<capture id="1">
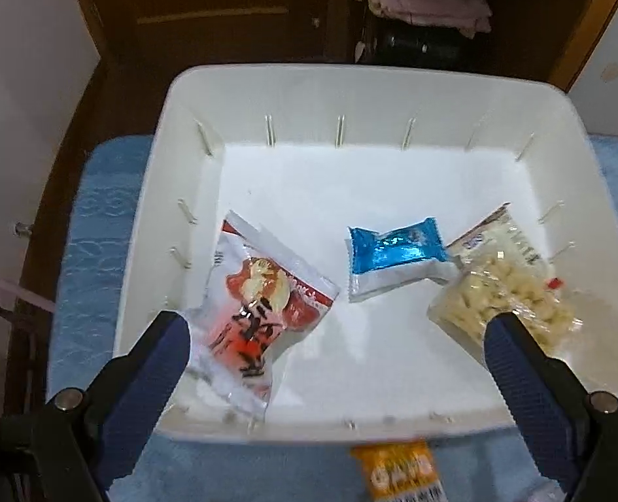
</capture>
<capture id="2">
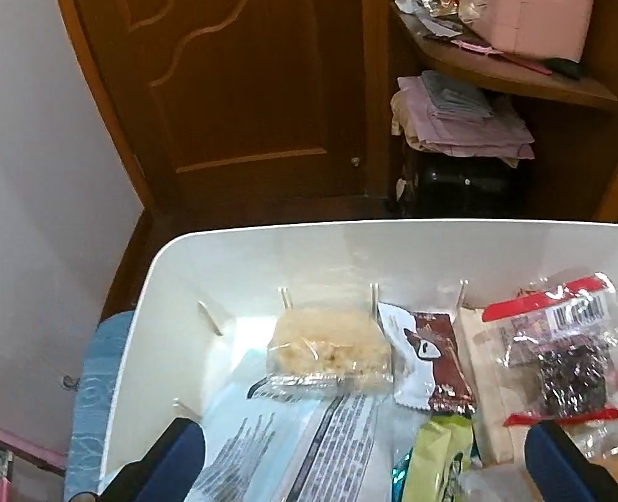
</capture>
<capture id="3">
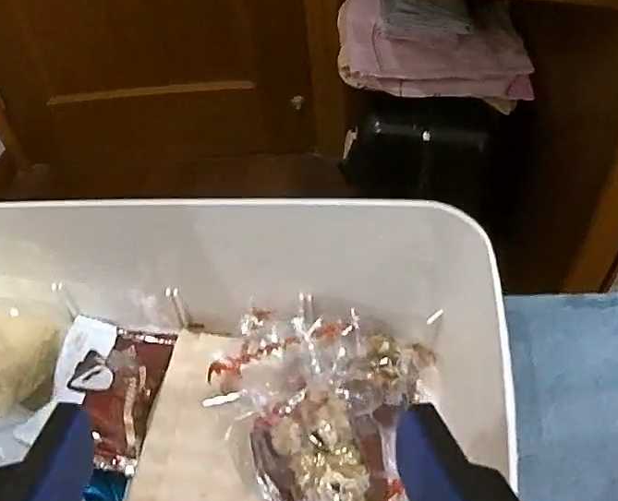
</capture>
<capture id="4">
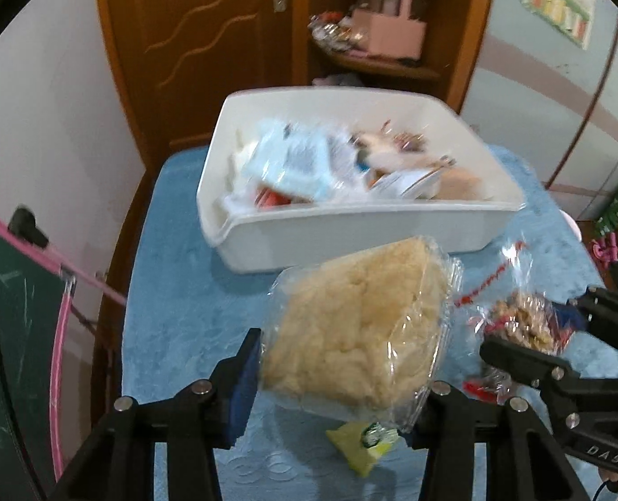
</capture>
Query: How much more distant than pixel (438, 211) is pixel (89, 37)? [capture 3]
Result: 37 in
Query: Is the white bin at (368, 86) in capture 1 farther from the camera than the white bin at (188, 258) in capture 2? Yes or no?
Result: Yes
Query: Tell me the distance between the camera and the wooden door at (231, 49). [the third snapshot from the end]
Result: 38 in
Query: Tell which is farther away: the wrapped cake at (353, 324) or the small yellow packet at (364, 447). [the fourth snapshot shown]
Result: The small yellow packet
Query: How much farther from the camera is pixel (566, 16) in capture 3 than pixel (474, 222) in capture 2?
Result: 16 in
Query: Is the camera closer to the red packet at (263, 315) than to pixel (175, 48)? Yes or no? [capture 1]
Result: Yes
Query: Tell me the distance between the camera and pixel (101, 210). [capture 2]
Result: 44 in
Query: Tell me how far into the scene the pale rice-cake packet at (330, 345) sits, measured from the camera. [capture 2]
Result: 7 in
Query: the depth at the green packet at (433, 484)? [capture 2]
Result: 5 in
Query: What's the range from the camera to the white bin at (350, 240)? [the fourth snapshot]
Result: 9 in
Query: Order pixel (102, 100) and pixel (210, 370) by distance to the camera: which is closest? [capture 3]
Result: Pixel (210, 370)
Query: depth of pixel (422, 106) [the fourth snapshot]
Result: 14 in
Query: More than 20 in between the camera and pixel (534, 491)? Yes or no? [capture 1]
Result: No
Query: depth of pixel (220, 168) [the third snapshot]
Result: 53 in
